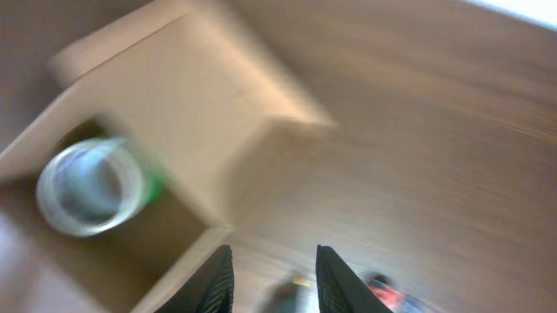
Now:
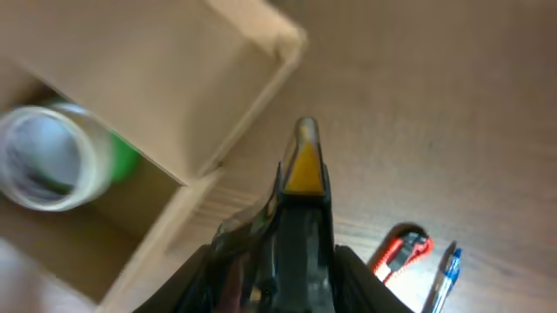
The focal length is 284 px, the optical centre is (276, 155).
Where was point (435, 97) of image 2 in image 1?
[403, 175]
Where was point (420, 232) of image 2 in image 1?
[384, 281]
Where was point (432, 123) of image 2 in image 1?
[399, 195]
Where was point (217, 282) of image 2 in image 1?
on the gripper
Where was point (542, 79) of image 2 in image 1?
[476, 172]
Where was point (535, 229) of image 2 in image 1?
[468, 285]
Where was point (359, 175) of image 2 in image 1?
[340, 229]
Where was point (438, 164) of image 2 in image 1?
[401, 227]
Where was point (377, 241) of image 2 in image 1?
hidden
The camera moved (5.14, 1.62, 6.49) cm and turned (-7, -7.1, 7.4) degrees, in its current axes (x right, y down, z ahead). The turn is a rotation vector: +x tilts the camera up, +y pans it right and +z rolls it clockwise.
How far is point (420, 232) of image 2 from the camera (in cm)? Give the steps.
Match in image 1: (384, 281)
Lens distortion: small
With the camera's turn undone = (384, 281) rotated by (7, 7.1, -7.4) degrees = (434, 230)
Shift in x = 434 - 420 = 14 px
Pixels from centre = 434 - 276 = 158 px
Depth = (focal length · move right - pixels from centre · move ahead) / shift = (284 · 5.14 - 158 · 6.49) / 14 = (1459.76 - 1025.42) / 14 = 434.34 / 14 = 31.0 cm
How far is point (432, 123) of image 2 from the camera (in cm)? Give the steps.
Match in image 1: (399, 195)
Lens distortion: small
With the camera's turn undone = (399, 195) rotated by (7, 7.1, -7.4) degrees = (445, 142)
Shift in y = 142 - 123 = 19 px
Pixels from centre = 142 - 155 = -13 px
Depth = (focal length · move down - pixels from centre · move ahead) / shift = (284 · 1.62 - (-13) · 6.49) / 19 = (460.08 - (-84.37)) / 19 = 544.45 / 19 = 28.7 cm
